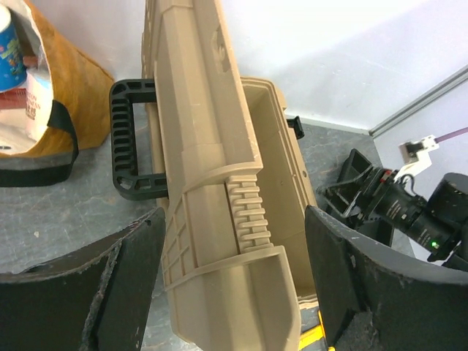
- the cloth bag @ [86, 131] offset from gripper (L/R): Left: 239 millimetres
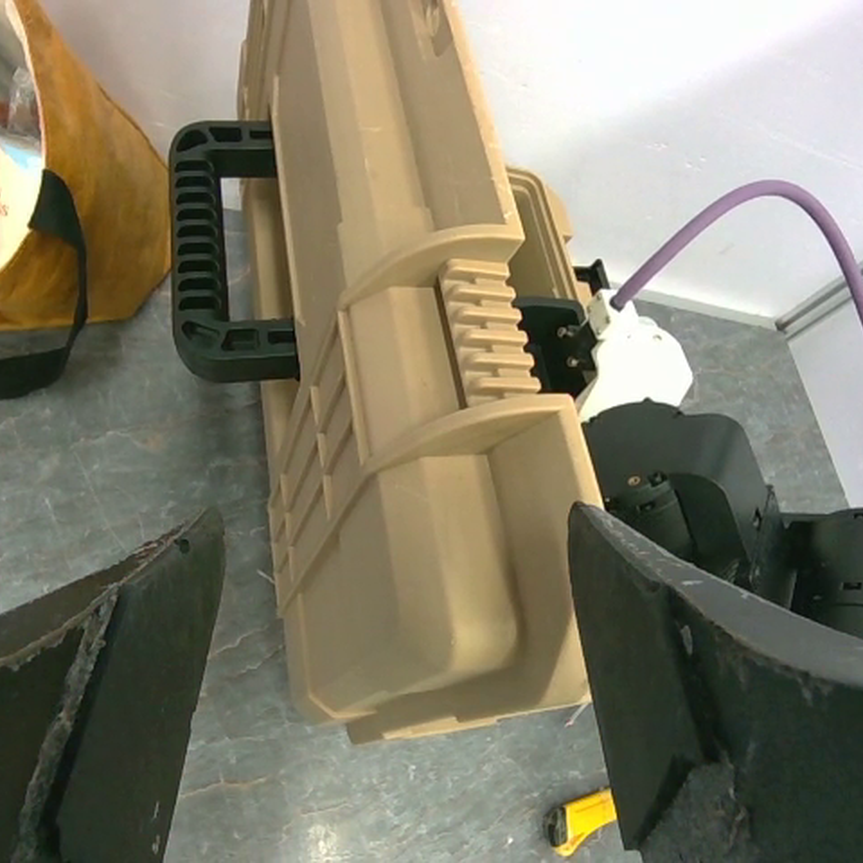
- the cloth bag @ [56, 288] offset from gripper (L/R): Left: 216 millimetres
